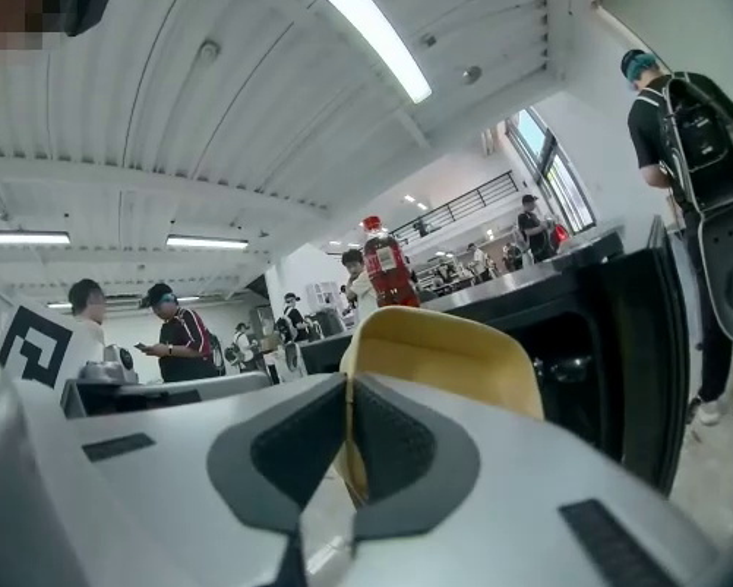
The camera's distance to point [477, 113] comes out to 2.0 metres.
The camera's distance to point [408, 81] comes out to 1.2 metres.
The camera's distance to point [334, 362] comes out to 0.3 metres.
The camera's distance to point [207, 164] comes out to 1.6 metres.
The camera's distance to point [324, 85] comes out to 1.3 metres.
